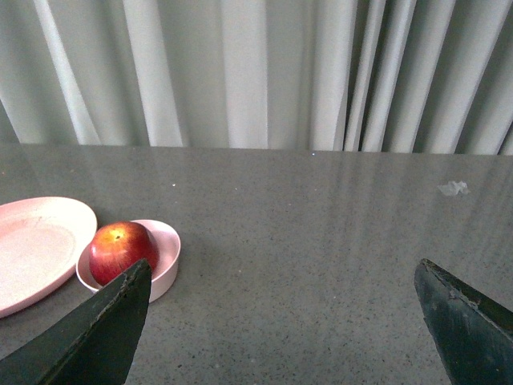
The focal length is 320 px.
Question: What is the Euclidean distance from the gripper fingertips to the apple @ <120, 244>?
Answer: The gap is 30.0 centimeters.

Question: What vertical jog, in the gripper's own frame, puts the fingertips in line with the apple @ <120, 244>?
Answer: It's 15.3 centimeters down in the gripper's frame.

